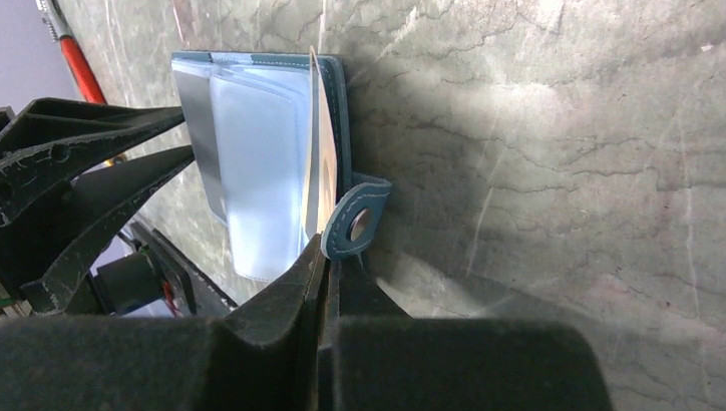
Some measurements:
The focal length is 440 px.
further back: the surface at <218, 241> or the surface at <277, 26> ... The surface at <218, 241>
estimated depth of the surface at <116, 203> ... 22.6 centimetres
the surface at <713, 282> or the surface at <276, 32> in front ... The surface at <713, 282>
